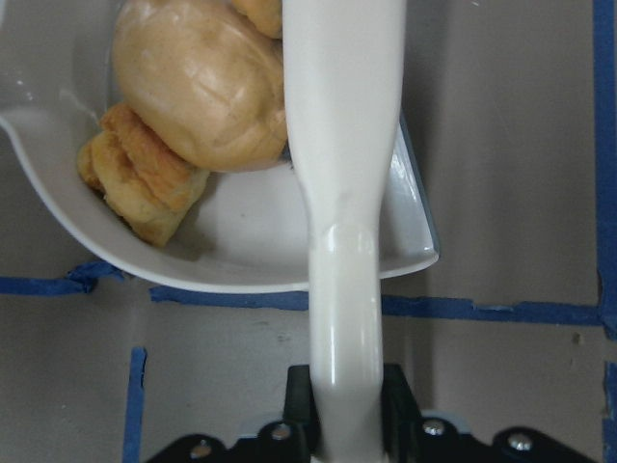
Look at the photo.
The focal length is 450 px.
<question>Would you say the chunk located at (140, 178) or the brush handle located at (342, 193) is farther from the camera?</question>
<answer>chunk</answer>
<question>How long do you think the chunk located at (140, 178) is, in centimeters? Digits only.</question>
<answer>5.7</answer>
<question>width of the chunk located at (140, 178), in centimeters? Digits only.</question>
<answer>4.0</answer>
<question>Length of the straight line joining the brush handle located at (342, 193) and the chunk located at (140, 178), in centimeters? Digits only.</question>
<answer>11.2</answer>
